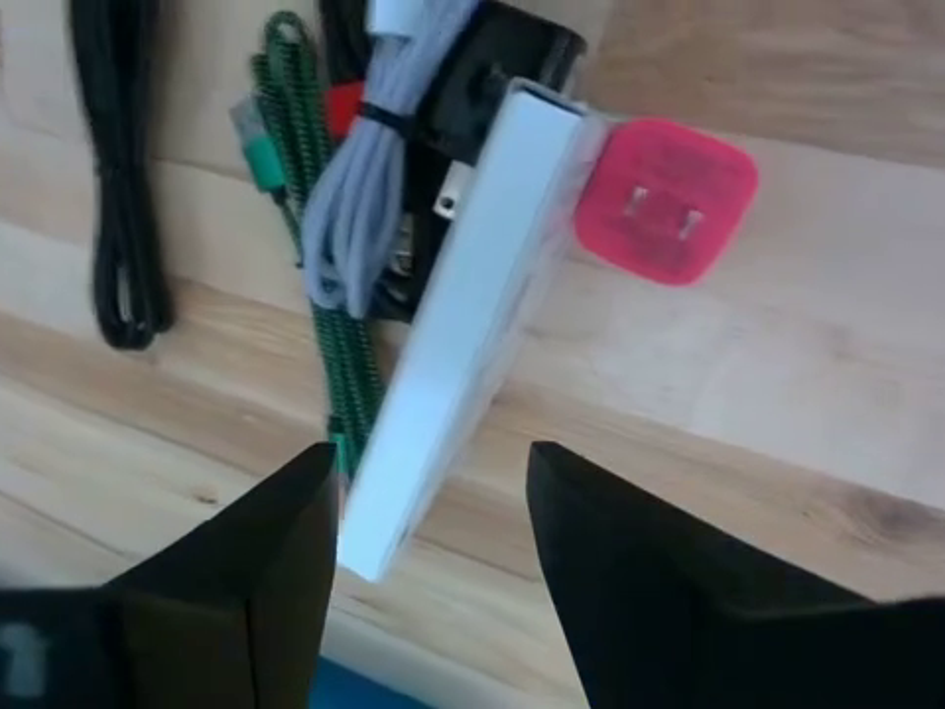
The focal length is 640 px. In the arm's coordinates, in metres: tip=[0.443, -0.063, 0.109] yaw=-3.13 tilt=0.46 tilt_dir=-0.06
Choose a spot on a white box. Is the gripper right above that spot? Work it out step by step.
White box: at (457, 323)
Going straight down, the gripper lands at: (566, 321)
Error right in the image ≈ -0.007 m
Error up in the image ≈ 0.019 m
Image right, in the arm's axes = (cos(yaw), sin(yaw)) = (cos(-3.13), sin(-3.13)) = (-1.000, -0.012)
Image up, in the arm's axes = (-sin(yaw), cos(yaw)) = (0.012, -1.000)
Move = error right * image right + error up * image up = -0.007 * (-1.000, -0.012) + 0.019 * (0.012, -1.000) = (0.007, -0.019) m
Target = tip + move = (0.443, -0.063) + (0.007, -0.019) = (0.450, -0.082) m
Length of the move = sqrt(0.007^2 + (-0.019)^2) = 0.02025 m
Lined up (within 0.02 m)? 0.02025 >= 0.02, so no
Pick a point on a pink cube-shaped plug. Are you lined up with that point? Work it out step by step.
Pink cube-shaped plug: at (666, 176)
Going straight down, the gripper lands at: (566, 321)
Error right in the image ≈ 0.027 m
Error up in the image ≈ 0.047 m
Image right, in the arm's axes = (cos(yaw), sin(yaw)) = (cos(-3.13), sin(-3.13)) = (-1.000, -0.012)
Image up, in the arm's axes = (-sin(yaw), cos(yaw)) = (0.012, -1.000)
Move = error right * image right + error up * image up = 0.027 * (-1.000, -0.012) + 0.047 * (0.012, -1.000) = (-0.026, -0.047) m
Target = tip + move = (0.443, -0.063) + (-0.026, -0.047) = (0.417, -0.110) m
Length of the move = sqrt((-0.026)^2 + (-0.047)^2) = 0.054 m
Lined up (within 0.02 m)? 0.054 >= 0.02, so no
